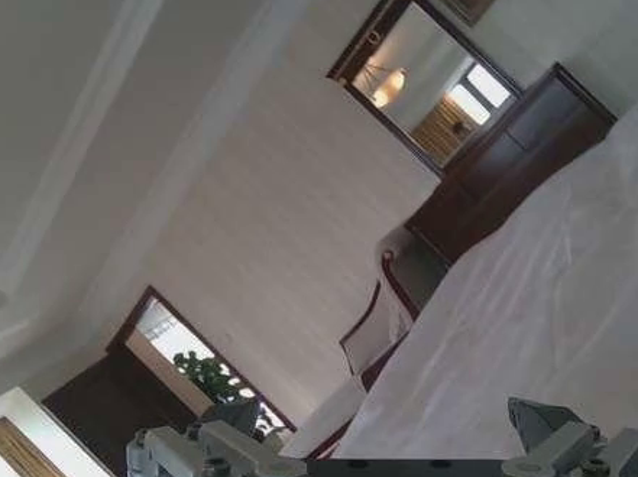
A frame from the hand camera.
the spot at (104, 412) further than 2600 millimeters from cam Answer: yes
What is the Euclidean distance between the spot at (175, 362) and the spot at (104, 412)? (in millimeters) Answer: 796 millimeters
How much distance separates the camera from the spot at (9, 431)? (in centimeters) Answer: 479.4 centimeters
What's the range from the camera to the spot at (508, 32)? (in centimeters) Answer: 319.5 centimeters
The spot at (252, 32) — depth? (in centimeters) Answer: 374.8 centimeters
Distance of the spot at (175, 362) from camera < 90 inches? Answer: no
